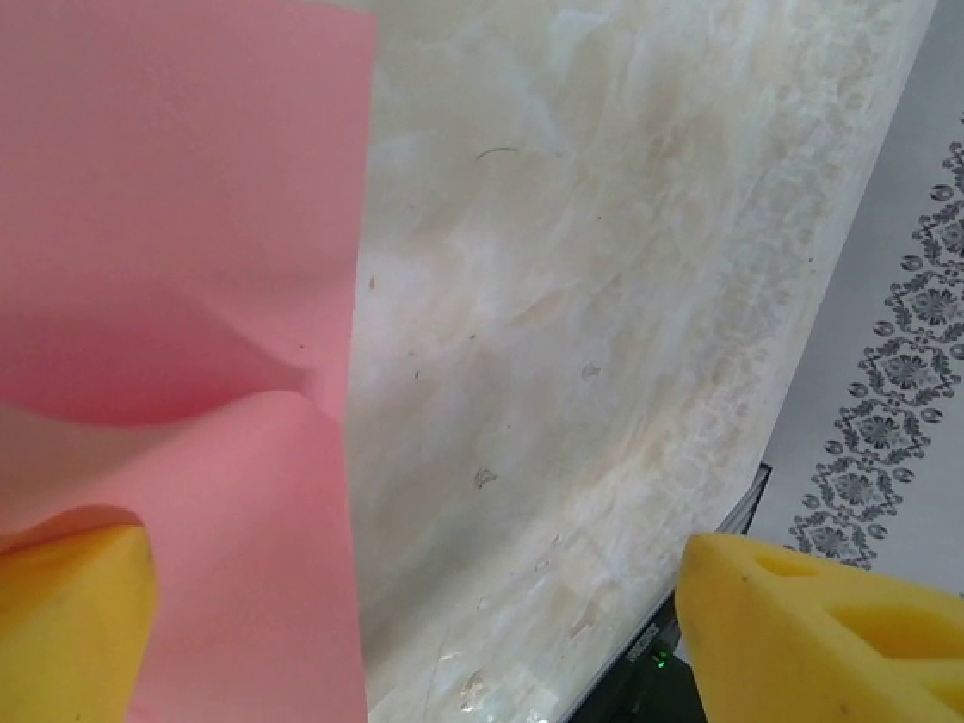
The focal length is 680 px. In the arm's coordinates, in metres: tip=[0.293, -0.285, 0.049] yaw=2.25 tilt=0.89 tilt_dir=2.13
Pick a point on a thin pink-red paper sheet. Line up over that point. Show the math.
Thin pink-red paper sheet: pixel (119, 159)
Where the gripper would land: (289, 474)
Offset right in the image ~ -0.014 m
Offset up in the image ~ 0.054 m
Image right, in the arm's axes = (cos(yaw), sin(yaw)) = (cos(2.25), sin(2.25)) = (-0.628, 0.778)
Image up, in the arm's axes = (-sin(yaw), cos(yaw)) = (-0.778, -0.628)
Move = offset right * image right + offset up * image up = -0.014 * (-0.628, 0.778) + 0.054 * (-0.778, -0.628) = (-0.033, -0.045) m
New position = tip + move = (0.293, -0.285) + (-0.033, -0.045) = (0.260, -0.330) m
Length of the move = sqrt((-0.033)**2 + (-0.045)**2) = 0.056 m
Lined up before the move (within 0.02 m)? 0.056 >= 0.02, so no
